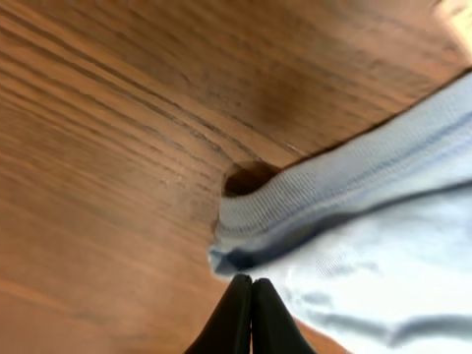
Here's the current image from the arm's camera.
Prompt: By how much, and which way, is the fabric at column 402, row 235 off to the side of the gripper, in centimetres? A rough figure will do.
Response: Right 6 centimetres.

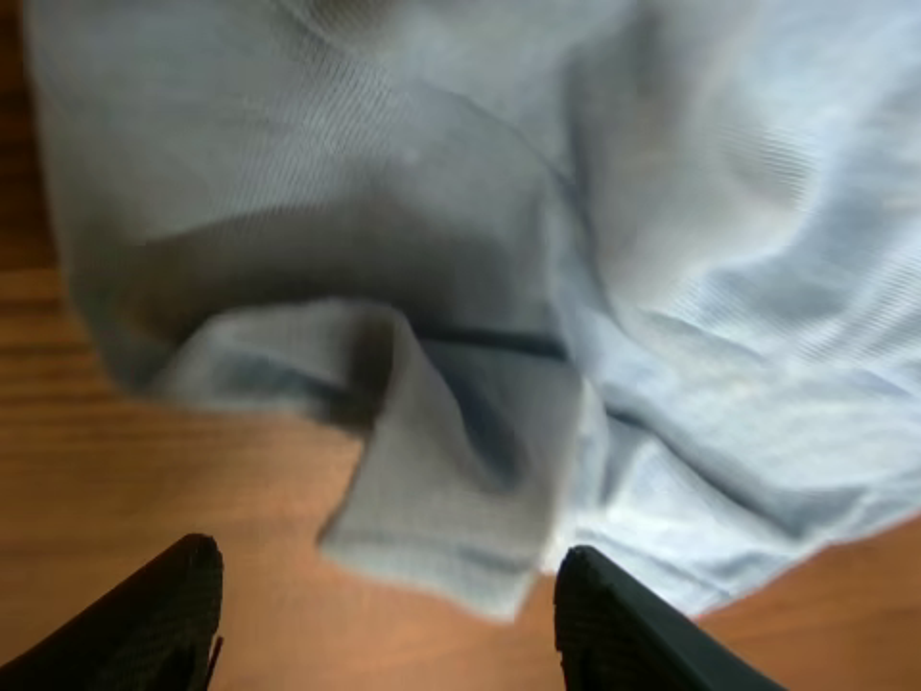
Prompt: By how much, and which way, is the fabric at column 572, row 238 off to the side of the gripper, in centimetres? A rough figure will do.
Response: Right 3 centimetres.

